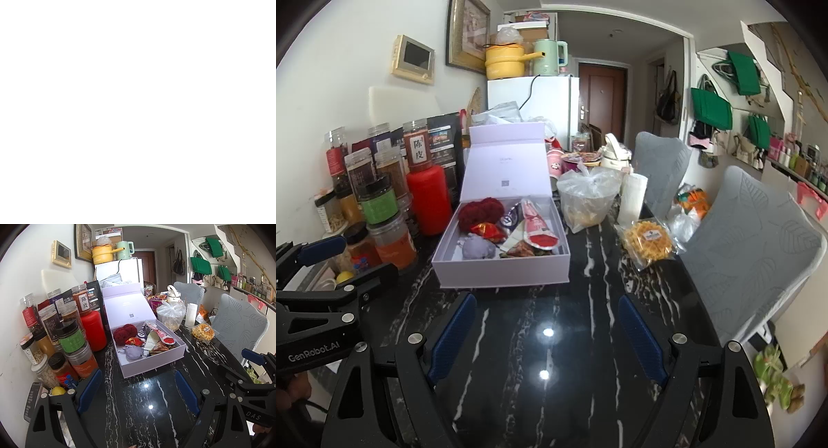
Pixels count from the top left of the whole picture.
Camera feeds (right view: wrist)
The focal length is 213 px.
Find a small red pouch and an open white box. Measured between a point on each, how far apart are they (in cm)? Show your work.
Small red pouch: pixel (486, 230), depth ≈ 40.7 cm
Open white box: pixel (500, 276), depth ≈ 32.4 cm
Gap across the image ≈ 8.7 cm
Depth gap = 40.7 - 32.4 = 8.3 cm
Total distance = sqrt(gap across the image^2 + depth gap^2) = sqrt(8.7^2 + 8.3^2) = 12.0 cm
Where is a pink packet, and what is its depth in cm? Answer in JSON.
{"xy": [537, 228], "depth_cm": 37.7}
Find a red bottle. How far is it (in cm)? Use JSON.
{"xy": [427, 203], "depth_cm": 41.3}
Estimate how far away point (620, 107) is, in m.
3.244
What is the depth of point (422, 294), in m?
0.310
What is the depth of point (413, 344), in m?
0.066
